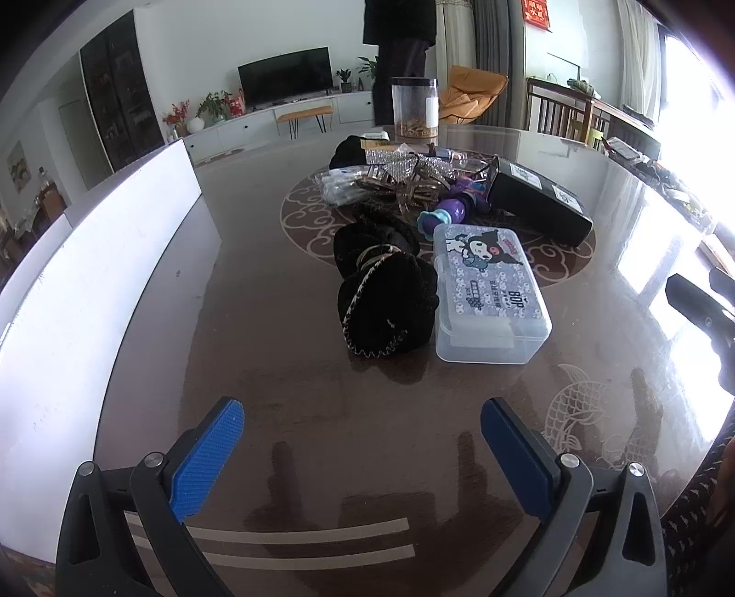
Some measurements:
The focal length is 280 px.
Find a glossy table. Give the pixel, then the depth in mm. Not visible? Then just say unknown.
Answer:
[285, 413], 138 mm
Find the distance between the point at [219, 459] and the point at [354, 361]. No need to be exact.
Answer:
90 mm
